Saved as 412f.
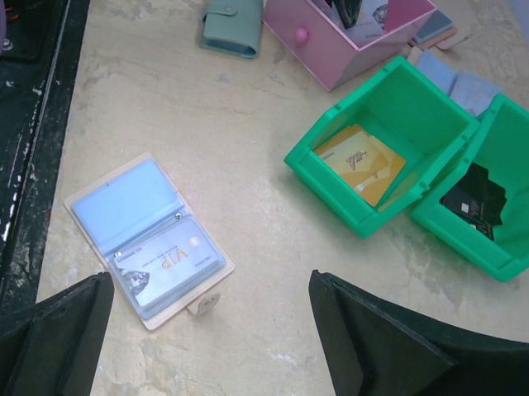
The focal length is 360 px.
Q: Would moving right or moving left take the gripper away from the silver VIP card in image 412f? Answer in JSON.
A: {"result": "right"}
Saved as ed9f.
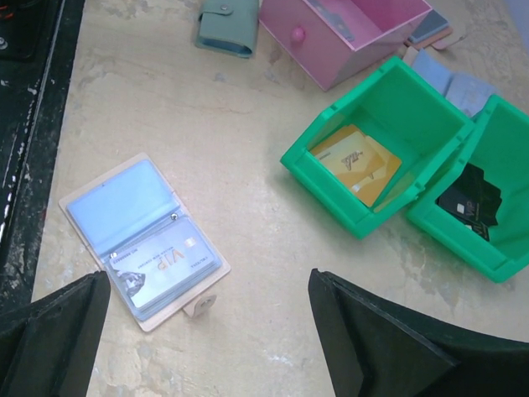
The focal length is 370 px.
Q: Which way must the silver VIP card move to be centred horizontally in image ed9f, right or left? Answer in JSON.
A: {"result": "right"}
